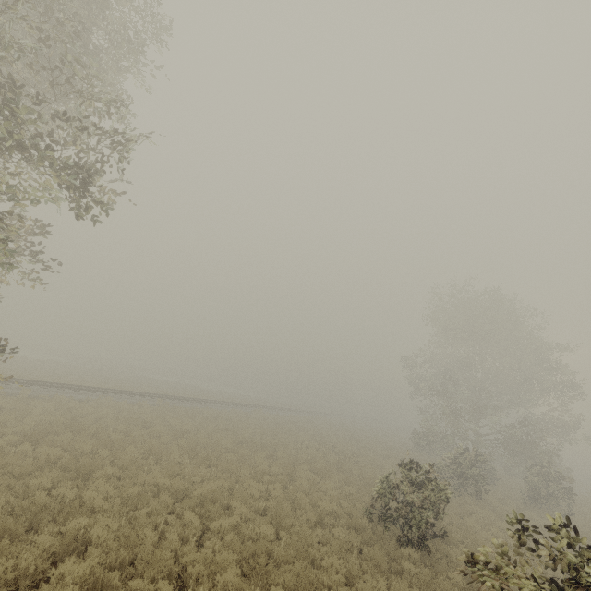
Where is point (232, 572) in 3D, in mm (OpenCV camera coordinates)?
(-1421, 6232, 6637)

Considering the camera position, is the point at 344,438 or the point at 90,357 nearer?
the point at 344,438

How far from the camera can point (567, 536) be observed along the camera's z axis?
4.59 metres

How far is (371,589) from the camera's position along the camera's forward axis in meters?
7.39

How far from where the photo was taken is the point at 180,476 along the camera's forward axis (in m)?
12.1

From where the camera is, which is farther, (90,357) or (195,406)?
(90,357)

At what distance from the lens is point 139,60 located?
42.1 ft

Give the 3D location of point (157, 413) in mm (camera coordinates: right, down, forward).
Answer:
(-11285, 9625, 24156)

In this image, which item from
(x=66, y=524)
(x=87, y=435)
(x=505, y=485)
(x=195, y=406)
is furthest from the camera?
(x=195, y=406)

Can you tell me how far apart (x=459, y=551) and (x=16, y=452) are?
55.1ft

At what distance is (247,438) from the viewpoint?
21344 millimetres

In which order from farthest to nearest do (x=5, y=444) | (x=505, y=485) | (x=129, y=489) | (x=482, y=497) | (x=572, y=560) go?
1. (x=505, y=485)
2. (x=482, y=497)
3. (x=5, y=444)
4. (x=129, y=489)
5. (x=572, y=560)

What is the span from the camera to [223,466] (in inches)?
542

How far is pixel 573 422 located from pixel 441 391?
418 inches

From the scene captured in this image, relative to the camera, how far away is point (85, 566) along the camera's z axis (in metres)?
5.75

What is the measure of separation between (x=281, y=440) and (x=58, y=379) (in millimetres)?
21867

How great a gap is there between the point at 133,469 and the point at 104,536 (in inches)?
171

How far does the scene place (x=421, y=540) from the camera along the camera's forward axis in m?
9.59

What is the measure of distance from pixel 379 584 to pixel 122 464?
32.0ft

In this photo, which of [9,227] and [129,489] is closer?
[9,227]

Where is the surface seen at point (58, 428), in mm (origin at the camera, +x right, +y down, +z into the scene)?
(-10996, 6152, 13719)
